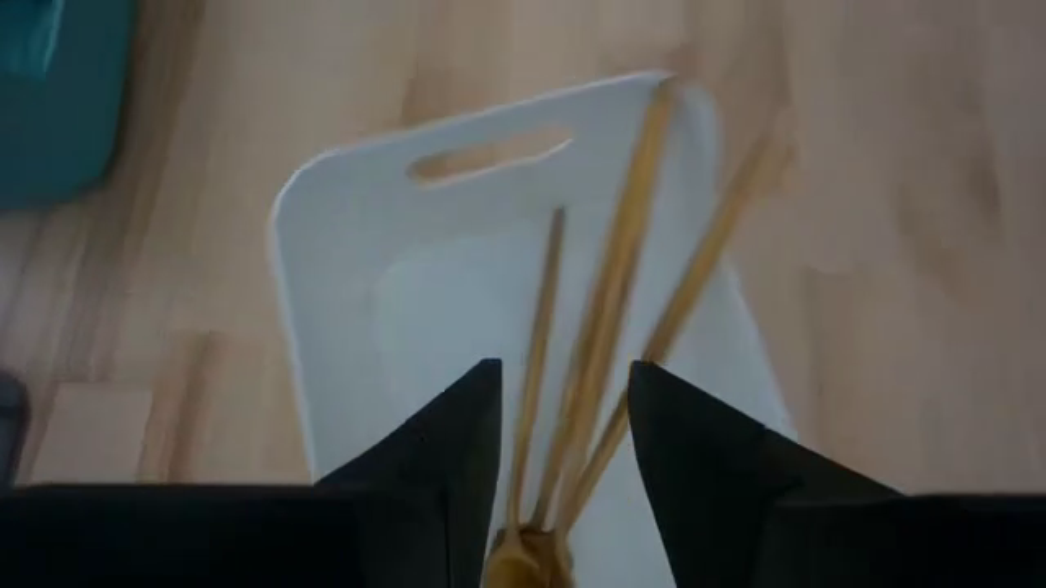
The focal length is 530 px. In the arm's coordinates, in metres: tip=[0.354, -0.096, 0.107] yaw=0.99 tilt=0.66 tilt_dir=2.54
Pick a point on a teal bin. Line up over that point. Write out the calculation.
Teal bin: at (62, 35)
Going straight down, the gripper lands at: (549, 430)
Error right in the picture ≈ -0.196 m
Error up in the picture ≈ 0.153 m
Picture right, in the arm's axes = (cos(yaw), sin(yaw)) = (cos(0.99), sin(0.99)) = (0.549, 0.836)
Picture up, in the arm's axes = (-sin(yaw), cos(yaw)) = (-0.836, 0.549)
Move = error right × picture right + error up × picture up = -0.196 × (0.549, 0.836) + 0.153 × (-0.836, 0.549) = (-0.236, -0.080) m
Goal = tip + move = (0.354, -0.096) + (-0.236, -0.080) = (0.118, -0.176) m
Length of the move = √((-0.236)² + (-0.080)²) = 0.249 m
Lined up to begin with (within 0.02 m)? 0.249 ≥ 0.02, so no
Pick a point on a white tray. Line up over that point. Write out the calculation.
White tray: at (409, 258)
Going straight down, the gripper lands at: (549, 430)
Error right in the picture ≈ -0.060 m
Error up in the picture ≈ 0.073 m
Picture right, in the arm's axes = (cos(yaw), sin(yaw)) = (cos(0.99), sin(0.99)) = (0.549, 0.836)
Picture up, in the arm's axes = (-sin(yaw), cos(yaw)) = (-0.836, 0.549)
Move = error right × picture right + error up × picture up = -0.060 × (0.549, 0.836) + 0.073 × (-0.836, 0.549) = (-0.094, -0.010) m
Goal = tip + move = (0.354, -0.096) + (-0.094, -0.010) = (0.260, -0.106) m
Length of the move = √((-0.094)² + (-0.010)²) = 0.095 m
Lined up to begin with (within 0.02 m)? 0.095 ≥ 0.02, so no
